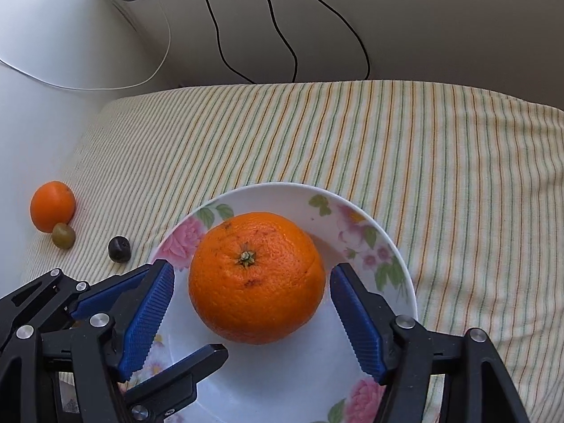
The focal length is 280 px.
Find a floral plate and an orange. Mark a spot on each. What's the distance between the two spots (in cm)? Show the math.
Floral plate: at (288, 403), depth ≈ 12.3 cm
Orange: at (256, 276), depth ≈ 11.5 cm
Gap in the image plane ≈ 8.6 cm
Depth gap = 12.3 - 11.5 = 0.8 cm
Distance = √(gap in the image plane² + depth gap²) = √(8.6² + 0.8²) = 8.6 cm
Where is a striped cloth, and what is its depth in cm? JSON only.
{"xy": [455, 201], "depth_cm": 14.1}
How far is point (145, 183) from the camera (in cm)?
27.4
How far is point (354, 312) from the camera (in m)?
0.086
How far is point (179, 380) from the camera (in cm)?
9.2
